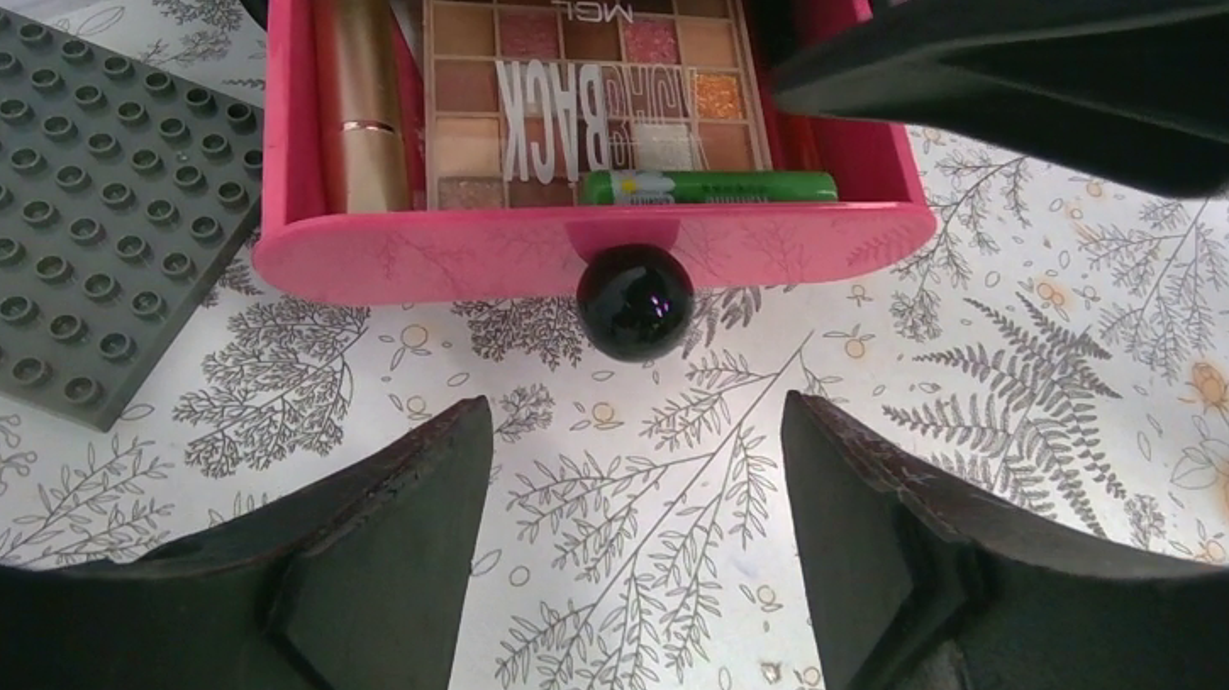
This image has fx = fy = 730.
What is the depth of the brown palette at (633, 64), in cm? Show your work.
Real size: about 10.2 cm
Opposite edges: (426, 70), (750, 62)
Size in the image = sqrt((750 - 426)^2 + (70 - 62)^2) = 324 px
Depth = focal length * real size / size in the image = 730 * 10.2 / 324 = 23.0 cm
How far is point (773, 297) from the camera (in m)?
0.298
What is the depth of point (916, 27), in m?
0.109
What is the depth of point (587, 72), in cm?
21.8
